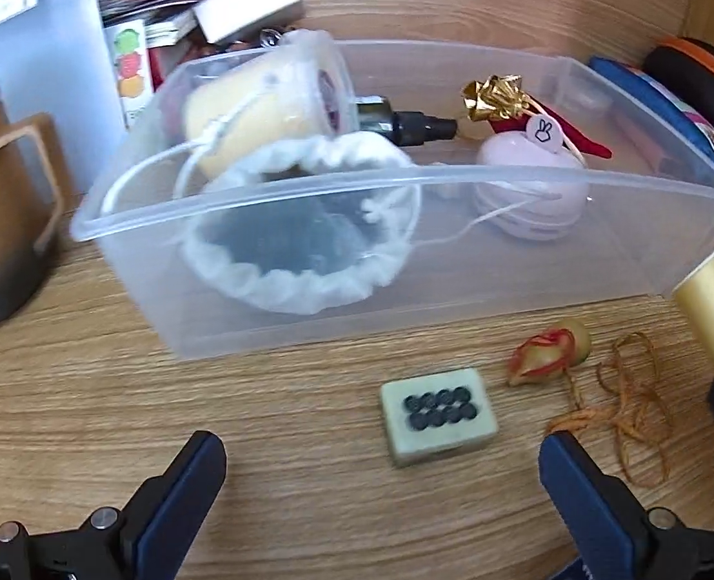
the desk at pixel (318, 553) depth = 10.1 centimetres
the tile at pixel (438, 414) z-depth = 11.6 centimetres
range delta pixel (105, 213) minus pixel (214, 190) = -2.6 centimetres
